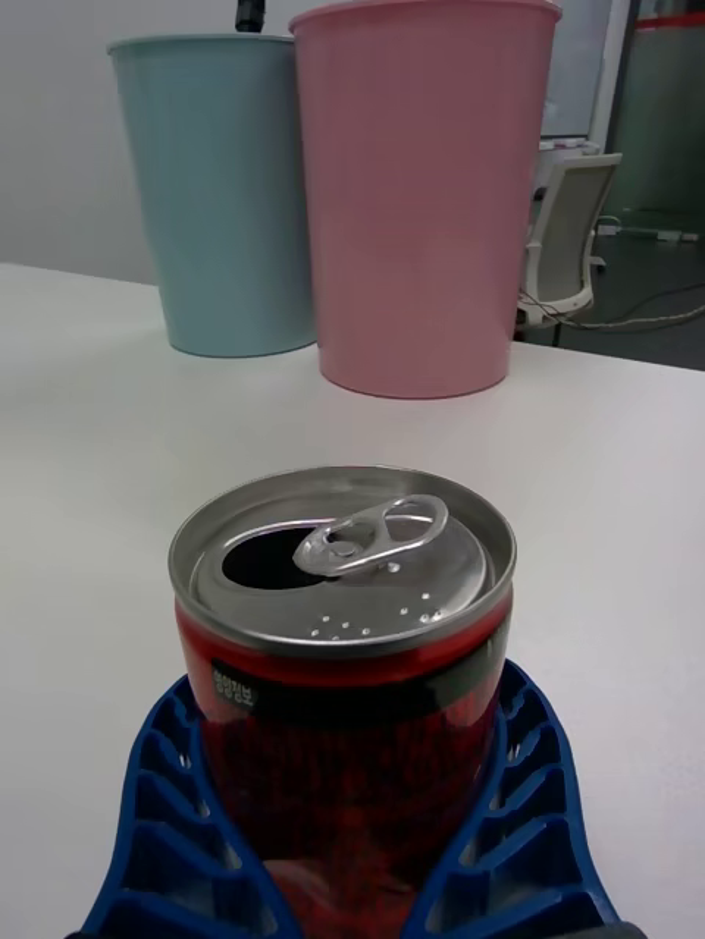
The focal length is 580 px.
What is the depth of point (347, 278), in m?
0.376
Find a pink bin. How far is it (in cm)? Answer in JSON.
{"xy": [419, 154], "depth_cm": 32.1}
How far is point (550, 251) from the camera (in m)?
2.173
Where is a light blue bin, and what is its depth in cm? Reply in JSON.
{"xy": [216, 148], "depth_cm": 40.4}
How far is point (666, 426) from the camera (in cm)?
35.6
